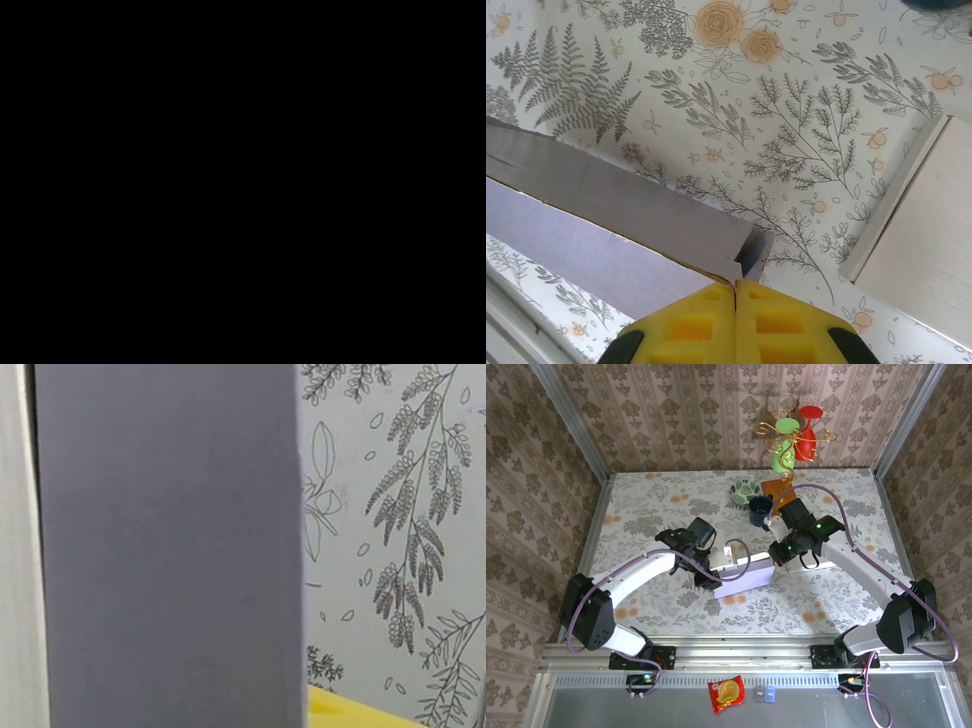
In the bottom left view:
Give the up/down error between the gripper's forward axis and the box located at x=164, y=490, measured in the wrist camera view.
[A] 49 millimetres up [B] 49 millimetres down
[A]
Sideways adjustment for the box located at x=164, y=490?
2 millimetres left
